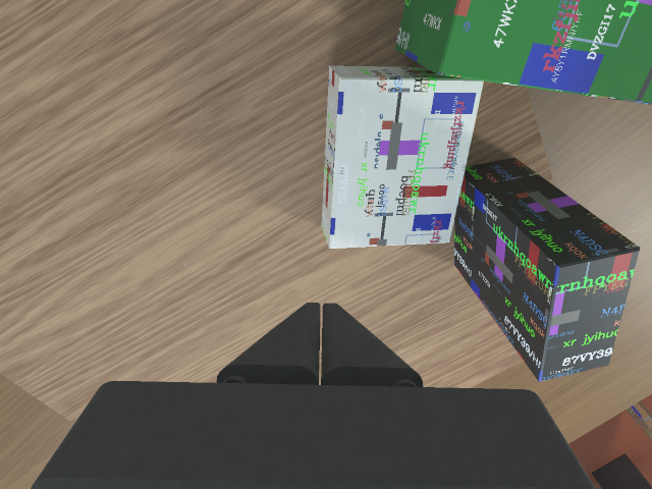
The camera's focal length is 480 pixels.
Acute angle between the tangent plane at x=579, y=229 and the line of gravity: 0°
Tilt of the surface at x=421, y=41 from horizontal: 90°
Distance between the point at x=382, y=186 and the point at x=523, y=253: 0.07 meters
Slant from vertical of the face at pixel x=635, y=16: 90°
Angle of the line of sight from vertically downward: 33°
